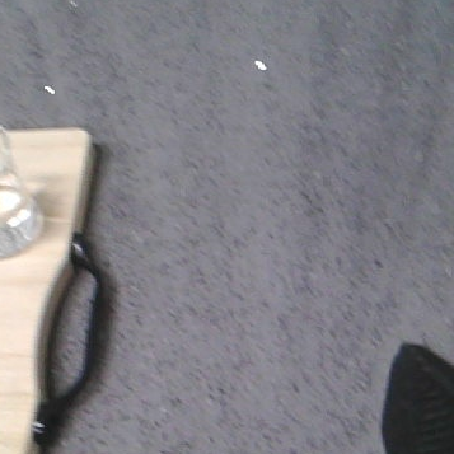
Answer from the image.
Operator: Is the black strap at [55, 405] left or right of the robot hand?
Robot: left
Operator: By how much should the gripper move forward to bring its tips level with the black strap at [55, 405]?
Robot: approximately 5.5 in
